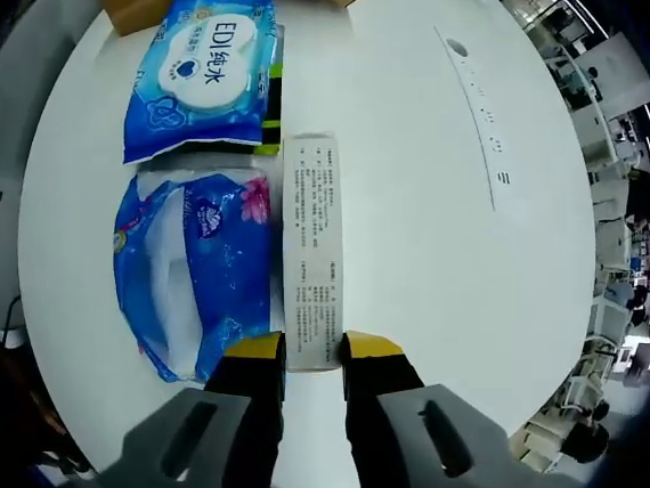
(1) Which is the far one, the long white printed carton or the point at (328, 407)?
Solution: point at (328, 407)
(2) Measure the straight-line distance from the point at (212, 334) to the point at (237, 38). Answer in inches. A rough figure will do. Leave out the unit.
Solution: 8
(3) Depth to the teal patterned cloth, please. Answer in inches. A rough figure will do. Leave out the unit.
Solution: Not in view.
(4) Check whether the camera can see a soft blue packet. Reply YES or NO.
Solution: YES.
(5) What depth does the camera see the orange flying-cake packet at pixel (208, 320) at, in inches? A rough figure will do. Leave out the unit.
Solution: Not in view.
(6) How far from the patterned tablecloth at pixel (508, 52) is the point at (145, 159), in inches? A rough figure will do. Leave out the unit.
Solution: Can't see any patterned tablecloth.
